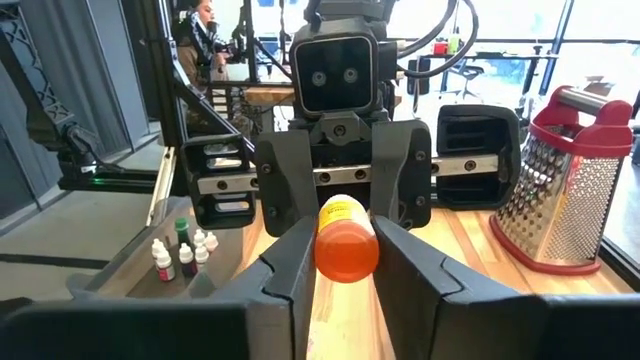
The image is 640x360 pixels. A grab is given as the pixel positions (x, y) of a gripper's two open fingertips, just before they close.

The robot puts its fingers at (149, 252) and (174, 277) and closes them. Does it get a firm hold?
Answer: Yes

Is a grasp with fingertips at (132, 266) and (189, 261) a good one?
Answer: No

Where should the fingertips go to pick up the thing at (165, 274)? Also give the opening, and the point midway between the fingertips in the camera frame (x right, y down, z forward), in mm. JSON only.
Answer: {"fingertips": [[149, 271], [177, 258]], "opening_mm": 39, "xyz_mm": [-214, 122, 450]}

